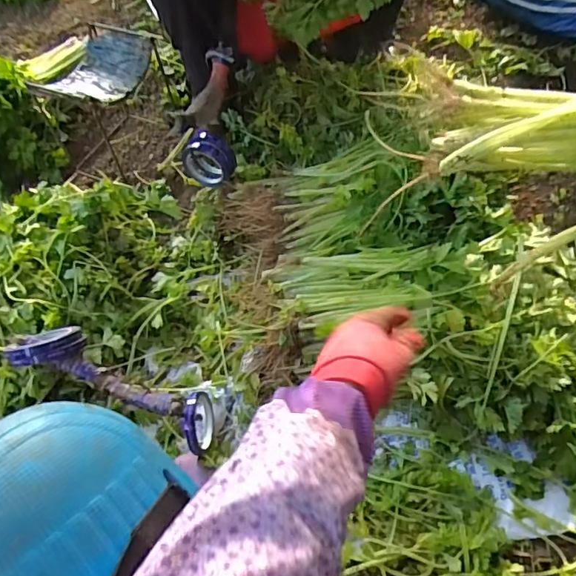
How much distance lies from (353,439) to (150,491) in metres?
0.147

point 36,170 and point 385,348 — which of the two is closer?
point 385,348

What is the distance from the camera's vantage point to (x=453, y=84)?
38.5cm

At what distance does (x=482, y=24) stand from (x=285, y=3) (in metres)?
0.660

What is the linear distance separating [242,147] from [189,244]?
0.275 meters

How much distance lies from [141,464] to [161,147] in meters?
0.953

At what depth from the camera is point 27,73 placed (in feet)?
3.865

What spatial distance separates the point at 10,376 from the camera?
0.797m

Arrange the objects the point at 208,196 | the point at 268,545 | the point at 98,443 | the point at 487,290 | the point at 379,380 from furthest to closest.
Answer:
the point at 208,196
the point at 487,290
the point at 379,380
the point at 98,443
the point at 268,545

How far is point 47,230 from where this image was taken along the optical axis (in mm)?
910

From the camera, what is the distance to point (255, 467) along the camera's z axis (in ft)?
1.082

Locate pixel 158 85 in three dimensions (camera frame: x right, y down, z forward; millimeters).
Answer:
(-337, -526, 1287)

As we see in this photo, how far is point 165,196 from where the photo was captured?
3.463 feet

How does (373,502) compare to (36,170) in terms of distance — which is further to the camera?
(36,170)

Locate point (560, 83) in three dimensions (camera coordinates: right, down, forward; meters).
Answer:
(0.634, -0.477, 1.157)

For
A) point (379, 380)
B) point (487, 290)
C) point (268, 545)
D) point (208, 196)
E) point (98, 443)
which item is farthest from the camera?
point (208, 196)

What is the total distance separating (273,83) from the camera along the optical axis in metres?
1.171

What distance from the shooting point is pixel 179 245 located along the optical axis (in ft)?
3.250

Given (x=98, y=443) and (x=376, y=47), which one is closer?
(x=98, y=443)

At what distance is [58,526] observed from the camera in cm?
29.1

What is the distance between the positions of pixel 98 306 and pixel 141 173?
1.317 ft

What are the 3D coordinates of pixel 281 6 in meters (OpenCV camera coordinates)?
(-0.013, -0.538, 0.947)

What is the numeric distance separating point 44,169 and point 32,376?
1.826 ft
